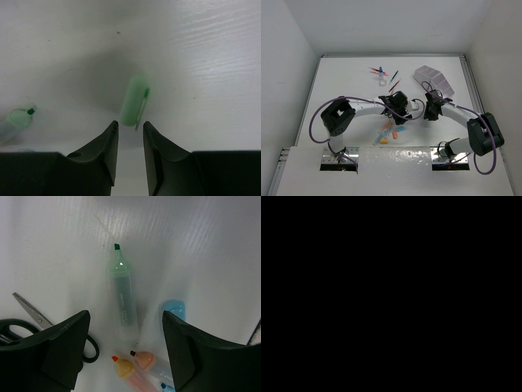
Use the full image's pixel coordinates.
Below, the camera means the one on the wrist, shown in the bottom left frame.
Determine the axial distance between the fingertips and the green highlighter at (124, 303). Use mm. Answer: 18 mm or so.
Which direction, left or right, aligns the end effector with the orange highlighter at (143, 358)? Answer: Right for the orange highlighter at (143, 358).
